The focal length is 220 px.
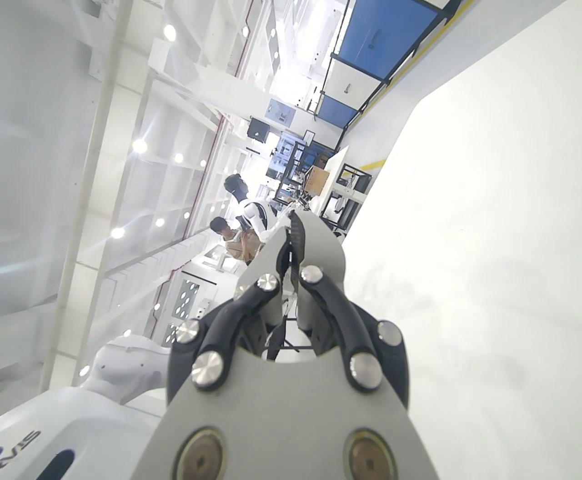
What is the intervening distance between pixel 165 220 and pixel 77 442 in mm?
5078

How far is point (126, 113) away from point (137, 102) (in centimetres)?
21.1

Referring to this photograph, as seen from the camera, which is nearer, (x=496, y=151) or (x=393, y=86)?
(x=496, y=151)

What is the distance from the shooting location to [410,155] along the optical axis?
48.6 cm

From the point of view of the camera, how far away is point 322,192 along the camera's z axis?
71.98 inches

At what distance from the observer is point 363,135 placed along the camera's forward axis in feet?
11.228

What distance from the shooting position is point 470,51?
1524 millimetres

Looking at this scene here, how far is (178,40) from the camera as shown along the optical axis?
10.485 feet

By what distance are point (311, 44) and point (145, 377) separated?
6.028 metres

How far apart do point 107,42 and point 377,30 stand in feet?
10.994

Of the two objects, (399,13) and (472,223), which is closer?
(472,223)

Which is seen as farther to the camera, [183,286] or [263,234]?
[183,286]

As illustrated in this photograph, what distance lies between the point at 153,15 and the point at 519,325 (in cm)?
415.9

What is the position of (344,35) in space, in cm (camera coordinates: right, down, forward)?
(66.3, -261.1, 276.0)

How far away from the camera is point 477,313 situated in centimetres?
21.2

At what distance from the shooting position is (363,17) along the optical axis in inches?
96.10

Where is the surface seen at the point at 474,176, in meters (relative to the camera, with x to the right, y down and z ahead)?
(0.250, -0.073, 0.287)

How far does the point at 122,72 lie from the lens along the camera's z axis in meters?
2.637

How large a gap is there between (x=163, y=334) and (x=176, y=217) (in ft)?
9.841

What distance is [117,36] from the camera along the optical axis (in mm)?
2511

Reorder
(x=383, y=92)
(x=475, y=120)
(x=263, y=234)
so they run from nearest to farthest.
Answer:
1. (x=475, y=120)
2. (x=263, y=234)
3. (x=383, y=92)

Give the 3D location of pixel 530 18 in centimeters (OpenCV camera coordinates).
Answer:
(129.0, -115.2, 110.2)

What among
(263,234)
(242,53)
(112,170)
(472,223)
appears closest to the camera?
(472,223)
